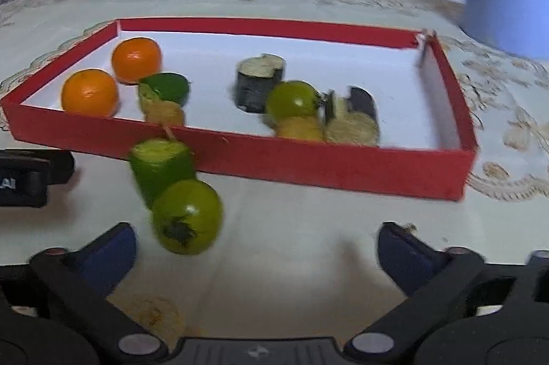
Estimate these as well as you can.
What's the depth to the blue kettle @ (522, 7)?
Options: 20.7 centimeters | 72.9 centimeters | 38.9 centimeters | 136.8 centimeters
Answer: 38.9 centimeters
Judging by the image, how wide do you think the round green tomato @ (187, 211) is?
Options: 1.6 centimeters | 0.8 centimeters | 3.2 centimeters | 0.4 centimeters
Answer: 3.2 centimeters
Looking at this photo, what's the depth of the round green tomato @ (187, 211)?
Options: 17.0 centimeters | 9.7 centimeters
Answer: 17.0 centimeters
